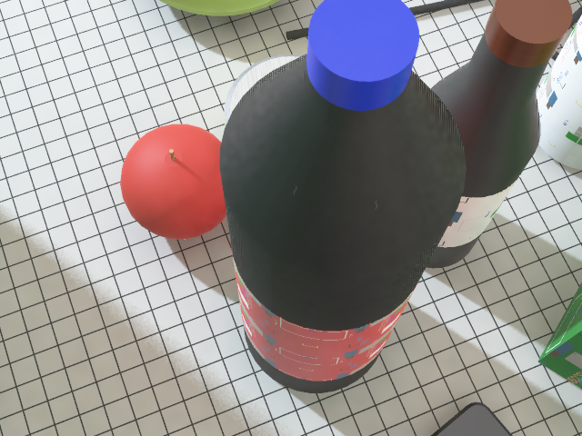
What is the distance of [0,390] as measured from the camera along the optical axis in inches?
19.62

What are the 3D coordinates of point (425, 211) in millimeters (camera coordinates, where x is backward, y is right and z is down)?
(-278, 44, -2)

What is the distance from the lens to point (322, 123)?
247mm

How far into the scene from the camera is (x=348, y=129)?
24.5 centimetres

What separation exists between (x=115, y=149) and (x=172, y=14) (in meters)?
0.11

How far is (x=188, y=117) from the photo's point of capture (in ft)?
1.86

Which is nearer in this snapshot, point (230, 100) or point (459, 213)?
point (459, 213)

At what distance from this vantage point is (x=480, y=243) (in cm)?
53.7

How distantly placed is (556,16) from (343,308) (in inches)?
5.49

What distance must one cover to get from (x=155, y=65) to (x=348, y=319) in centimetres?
30.5

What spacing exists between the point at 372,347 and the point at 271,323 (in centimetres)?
6.6

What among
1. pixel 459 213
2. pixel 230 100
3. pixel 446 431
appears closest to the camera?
pixel 459 213

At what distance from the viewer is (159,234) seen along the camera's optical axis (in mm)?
505

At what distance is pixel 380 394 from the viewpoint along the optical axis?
501 mm

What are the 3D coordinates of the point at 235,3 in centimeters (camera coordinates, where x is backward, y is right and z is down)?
(-59.1, -3.9, -15.1)

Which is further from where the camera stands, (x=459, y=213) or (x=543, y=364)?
(x=543, y=364)

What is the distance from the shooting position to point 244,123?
286mm

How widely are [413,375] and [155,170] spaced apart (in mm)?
195

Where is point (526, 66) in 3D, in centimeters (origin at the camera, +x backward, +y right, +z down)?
(-33.6, 9.4, -6.0)

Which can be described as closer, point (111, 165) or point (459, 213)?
point (459, 213)

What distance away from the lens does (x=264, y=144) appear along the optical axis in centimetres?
27.0

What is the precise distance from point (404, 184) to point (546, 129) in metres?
0.31

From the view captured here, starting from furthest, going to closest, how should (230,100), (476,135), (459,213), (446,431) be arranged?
(230,100), (446,431), (459,213), (476,135)
